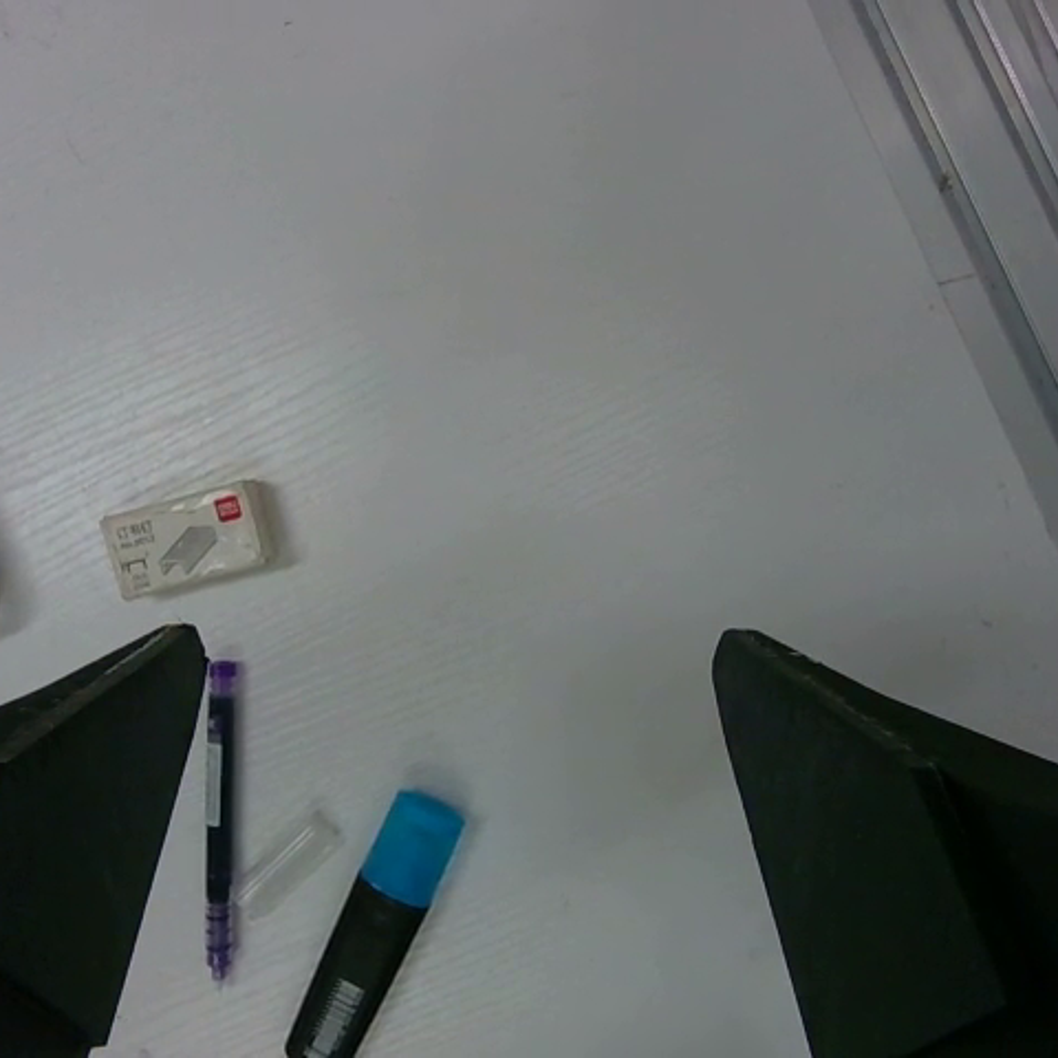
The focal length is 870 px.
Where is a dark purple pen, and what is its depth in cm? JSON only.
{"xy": [223, 671], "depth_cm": 30.9}
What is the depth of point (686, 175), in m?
0.299
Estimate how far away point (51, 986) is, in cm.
9.7
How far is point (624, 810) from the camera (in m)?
0.301
